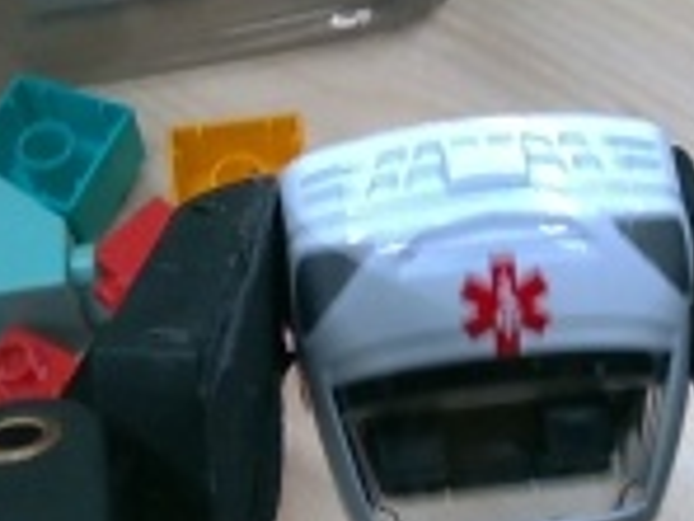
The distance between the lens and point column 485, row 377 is 9.1 cm.
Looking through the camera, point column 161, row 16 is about 24.9 cm away.
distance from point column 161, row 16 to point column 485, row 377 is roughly 18.2 cm
